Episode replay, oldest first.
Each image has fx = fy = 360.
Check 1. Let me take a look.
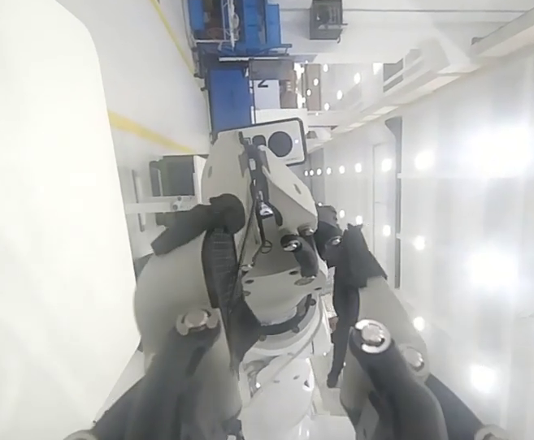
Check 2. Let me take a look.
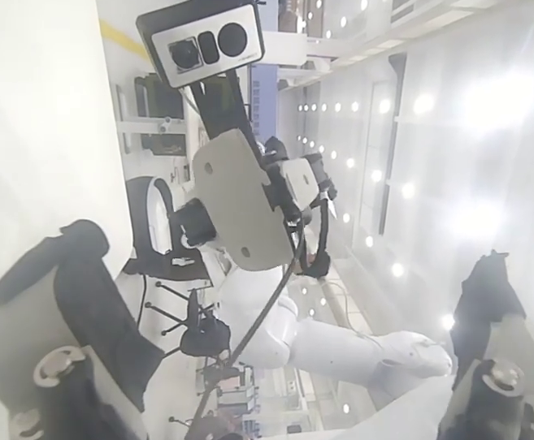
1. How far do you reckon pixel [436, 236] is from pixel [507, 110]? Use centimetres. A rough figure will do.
191 cm
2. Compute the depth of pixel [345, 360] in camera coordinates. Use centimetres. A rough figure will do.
56 cm
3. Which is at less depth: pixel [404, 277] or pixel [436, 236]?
pixel [436, 236]
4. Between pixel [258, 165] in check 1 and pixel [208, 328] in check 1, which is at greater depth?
pixel [258, 165] in check 1
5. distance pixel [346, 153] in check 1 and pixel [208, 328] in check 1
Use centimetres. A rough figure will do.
761 cm
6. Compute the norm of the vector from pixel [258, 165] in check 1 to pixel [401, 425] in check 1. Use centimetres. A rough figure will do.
11 cm
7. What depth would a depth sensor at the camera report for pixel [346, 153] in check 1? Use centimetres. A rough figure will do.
739 cm
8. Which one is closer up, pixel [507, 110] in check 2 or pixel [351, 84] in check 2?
pixel [507, 110] in check 2
